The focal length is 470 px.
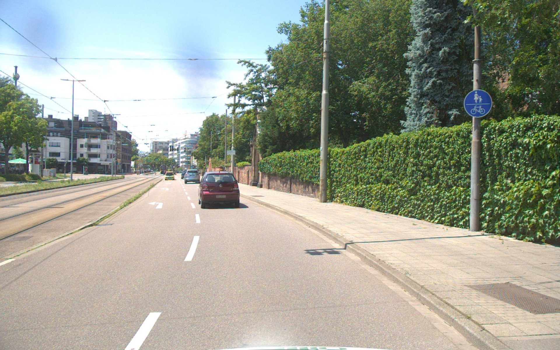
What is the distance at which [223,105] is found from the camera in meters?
41.8

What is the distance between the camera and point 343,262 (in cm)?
793

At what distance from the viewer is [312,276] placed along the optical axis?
6905 mm

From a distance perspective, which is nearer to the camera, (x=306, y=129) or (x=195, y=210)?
(x=195, y=210)

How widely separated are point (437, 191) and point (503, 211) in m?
2.49

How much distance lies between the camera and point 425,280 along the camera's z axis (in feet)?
20.6

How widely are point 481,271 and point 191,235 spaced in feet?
22.3

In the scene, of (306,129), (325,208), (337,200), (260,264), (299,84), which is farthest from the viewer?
(299,84)

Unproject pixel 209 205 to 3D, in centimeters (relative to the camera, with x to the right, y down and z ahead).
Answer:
(-304, 129, 1908)

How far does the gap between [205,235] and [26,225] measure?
5919mm

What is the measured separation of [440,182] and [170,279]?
8327 millimetres

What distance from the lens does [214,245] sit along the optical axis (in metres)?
9.71

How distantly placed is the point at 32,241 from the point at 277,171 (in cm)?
2183

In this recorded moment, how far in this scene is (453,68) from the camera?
15.5 m

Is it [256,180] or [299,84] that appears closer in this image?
[299,84]

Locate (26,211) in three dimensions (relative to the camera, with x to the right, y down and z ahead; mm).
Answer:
(-9806, 1434, 17913)

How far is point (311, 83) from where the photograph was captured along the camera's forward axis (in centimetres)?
3274

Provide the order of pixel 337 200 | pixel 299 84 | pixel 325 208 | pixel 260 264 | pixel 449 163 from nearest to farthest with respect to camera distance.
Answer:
pixel 260 264 < pixel 449 163 < pixel 325 208 < pixel 337 200 < pixel 299 84

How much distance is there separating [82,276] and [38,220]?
9547 millimetres

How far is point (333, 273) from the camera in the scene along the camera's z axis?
703 cm

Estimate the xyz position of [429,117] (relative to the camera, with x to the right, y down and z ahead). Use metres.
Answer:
(4.87, -1.74, 15.80)

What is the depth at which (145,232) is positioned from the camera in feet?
40.0

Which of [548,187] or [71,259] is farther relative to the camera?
[548,187]
